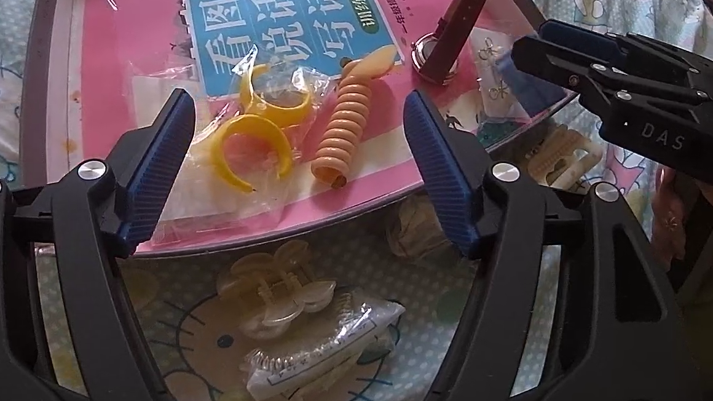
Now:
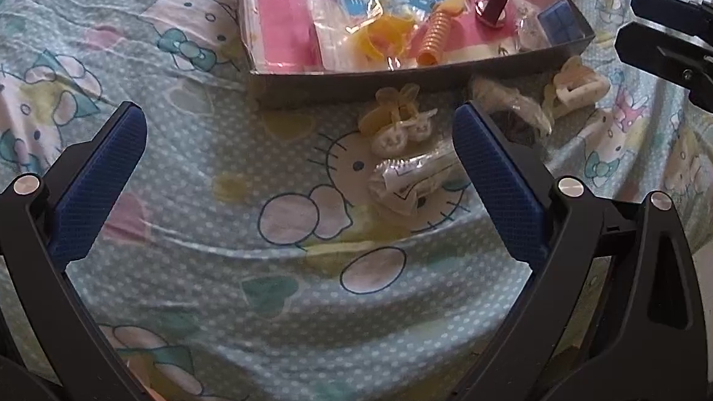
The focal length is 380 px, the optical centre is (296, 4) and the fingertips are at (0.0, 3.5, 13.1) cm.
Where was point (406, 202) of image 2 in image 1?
out of view
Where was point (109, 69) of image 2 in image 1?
out of view
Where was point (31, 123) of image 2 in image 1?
out of view
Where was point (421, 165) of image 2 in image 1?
[307, 365]
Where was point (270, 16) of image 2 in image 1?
[95, 106]
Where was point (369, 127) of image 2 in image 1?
[232, 299]
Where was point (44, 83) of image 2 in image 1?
out of view
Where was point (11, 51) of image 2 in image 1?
out of view
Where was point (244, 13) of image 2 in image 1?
[48, 109]
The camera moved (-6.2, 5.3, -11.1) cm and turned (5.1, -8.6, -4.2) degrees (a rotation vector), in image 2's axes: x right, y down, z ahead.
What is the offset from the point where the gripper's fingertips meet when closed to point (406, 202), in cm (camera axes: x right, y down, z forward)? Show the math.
Same point in image 1: out of view, so can't triangulate
Estimated depth: about 18.2 cm
Right of the camera: about 6.0 cm
Down from the camera: about 10.9 cm
From the fingertips = (right, down, depth) - fingertips = (6.0, 10.9, 18.2) - (0.0, 3.5, 13.1) = (6.0, 7.4, 5.1) cm
Between the fingers? no
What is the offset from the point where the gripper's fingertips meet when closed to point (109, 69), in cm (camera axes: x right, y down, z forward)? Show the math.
Same point in image 1: out of view, so can't triangulate
Estimated depth: about 23.8 cm
Right of the camera: about -13.1 cm
Down from the camera: about 4.6 cm
From the fingertips = (right, down, depth) - fingertips = (-13.1, 4.6, 23.8) - (0.0, 3.5, 13.1) = (-13.1, 1.1, 10.7) cm
Between the fingers? no
